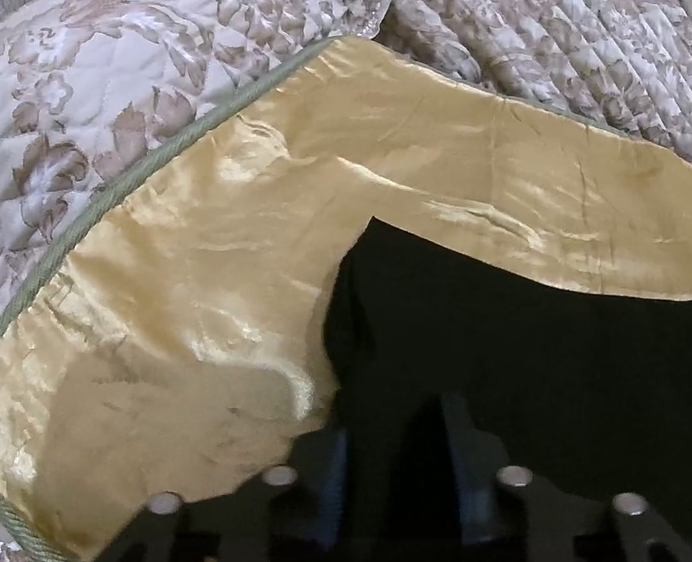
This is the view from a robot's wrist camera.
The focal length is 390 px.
Can you tell if the spot at <161, 58> is closer to the camera than the spot at <320, 374>?
Answer: no
Can you tell if the spot at <286, 108> is closer to the camera than the spot at <111, 527>?
Answer: no
Can you tell if the spot at <80, 161> is closer to the camera than the spot at <190, 14>?
Answer: yes
How far off is the spot at <399, 446> from whoever took this picture? Use centimetres. A rough figure will do.
Answer: about 11 centimetres
distance the spot at <286, 108> and the spot at <399, 446>
Use centimetres. A rough figure will do.
Answer: about 23 centimetres
